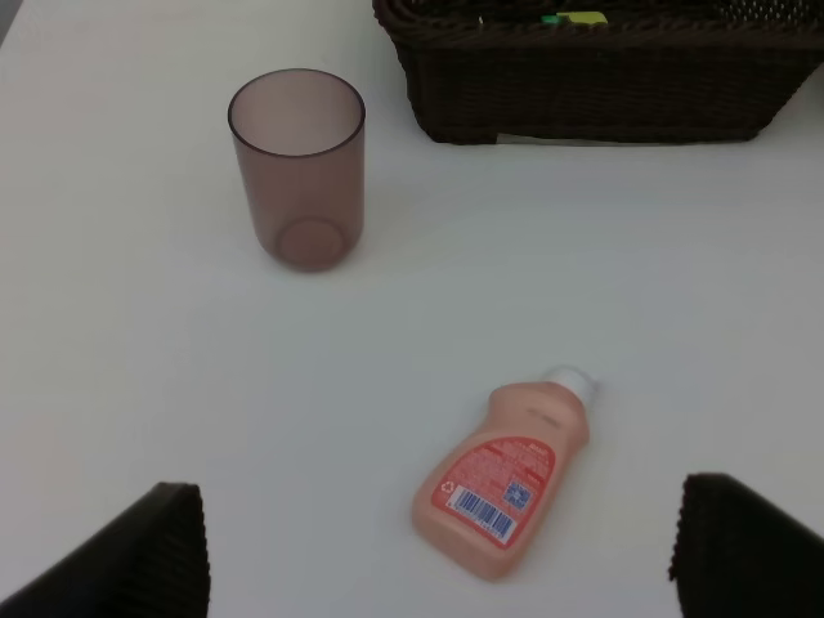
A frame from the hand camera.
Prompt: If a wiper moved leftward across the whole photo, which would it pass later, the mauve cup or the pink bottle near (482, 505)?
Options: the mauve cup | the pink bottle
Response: the mauve cup

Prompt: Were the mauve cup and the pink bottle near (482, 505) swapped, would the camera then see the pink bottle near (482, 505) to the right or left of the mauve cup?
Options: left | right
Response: left

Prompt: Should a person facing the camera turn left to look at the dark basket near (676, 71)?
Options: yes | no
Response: yes

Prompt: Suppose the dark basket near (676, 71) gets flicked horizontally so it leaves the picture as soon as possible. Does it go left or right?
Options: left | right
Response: right

